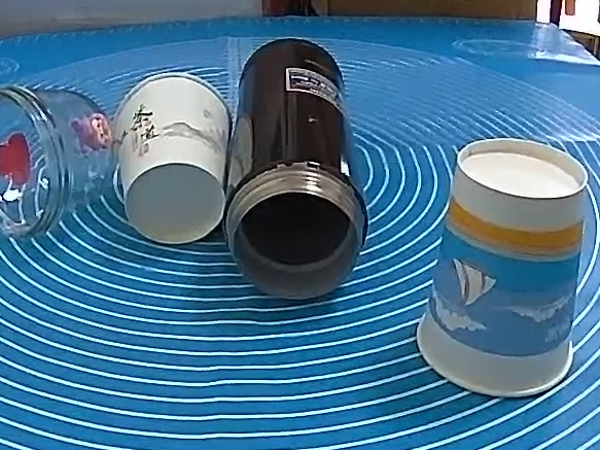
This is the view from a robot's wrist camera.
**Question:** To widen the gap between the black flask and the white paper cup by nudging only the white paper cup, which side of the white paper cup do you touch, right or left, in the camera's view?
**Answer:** right

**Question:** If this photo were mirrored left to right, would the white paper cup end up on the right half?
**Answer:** yes

